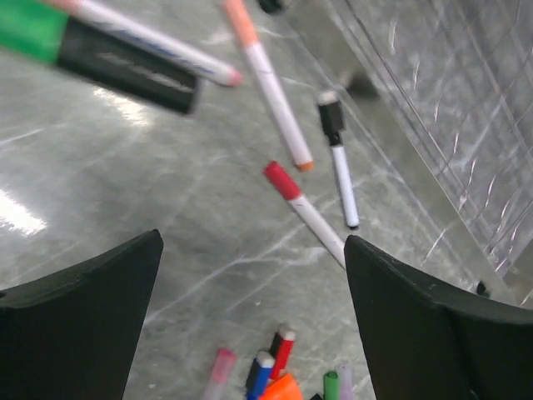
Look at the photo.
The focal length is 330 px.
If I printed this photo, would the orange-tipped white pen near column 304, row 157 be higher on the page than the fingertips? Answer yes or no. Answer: Yes.
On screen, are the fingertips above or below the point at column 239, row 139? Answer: Below.
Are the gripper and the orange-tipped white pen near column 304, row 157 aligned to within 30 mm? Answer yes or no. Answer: No.
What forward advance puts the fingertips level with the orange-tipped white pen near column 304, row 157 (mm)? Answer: 91
